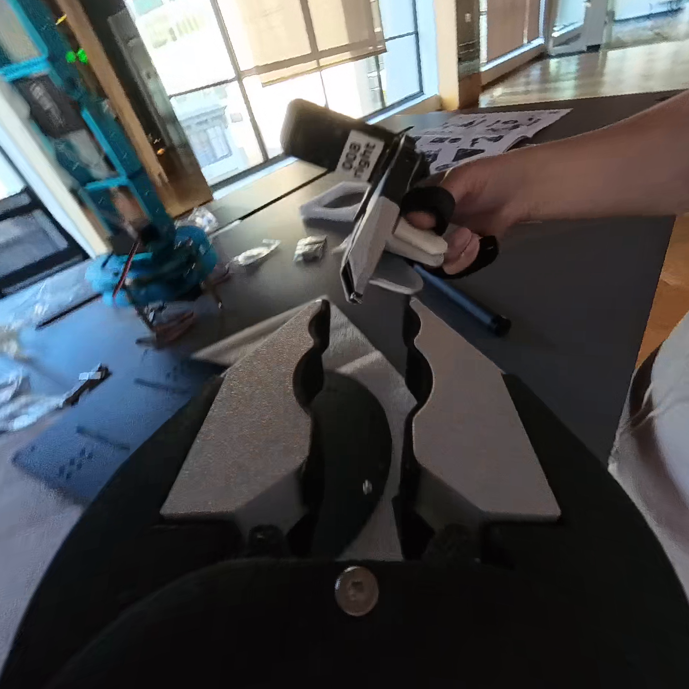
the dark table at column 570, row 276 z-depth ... 321 mm
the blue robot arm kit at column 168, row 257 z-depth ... 361 mm
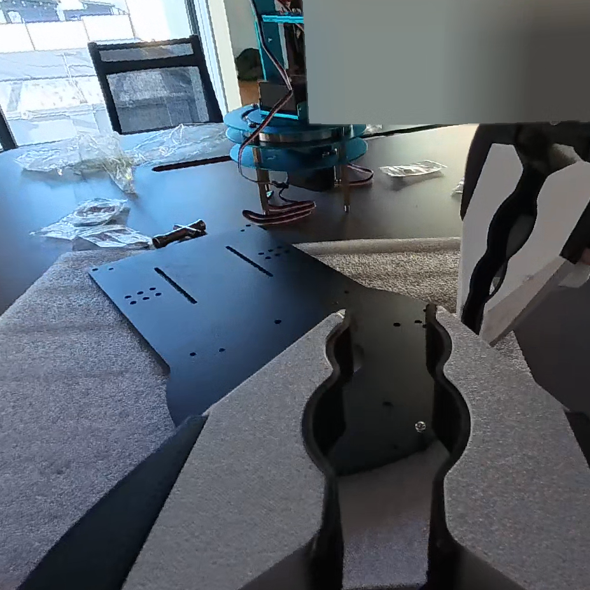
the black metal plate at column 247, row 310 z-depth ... 327 mm
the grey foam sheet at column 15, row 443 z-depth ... 257 mm
